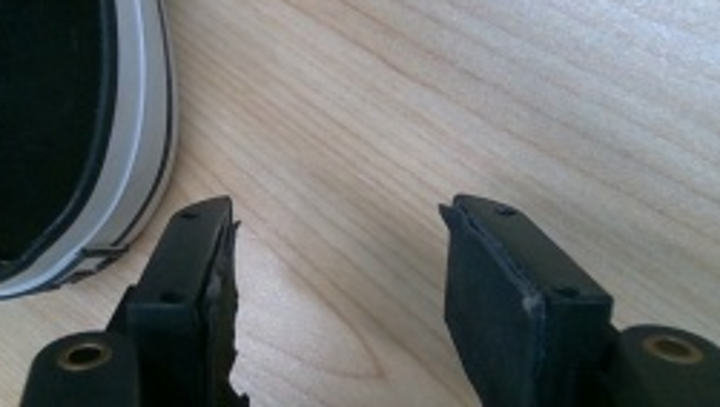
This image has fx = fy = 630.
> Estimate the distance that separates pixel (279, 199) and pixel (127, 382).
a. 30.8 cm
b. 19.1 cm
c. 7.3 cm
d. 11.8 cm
c
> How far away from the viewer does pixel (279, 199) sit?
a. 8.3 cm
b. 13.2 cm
b
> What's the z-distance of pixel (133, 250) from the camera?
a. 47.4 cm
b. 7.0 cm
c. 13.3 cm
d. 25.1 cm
c
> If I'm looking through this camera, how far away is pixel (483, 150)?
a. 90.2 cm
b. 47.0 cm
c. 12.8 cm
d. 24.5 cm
c
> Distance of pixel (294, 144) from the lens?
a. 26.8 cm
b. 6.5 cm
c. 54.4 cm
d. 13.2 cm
d
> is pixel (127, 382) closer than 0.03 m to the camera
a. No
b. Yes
a
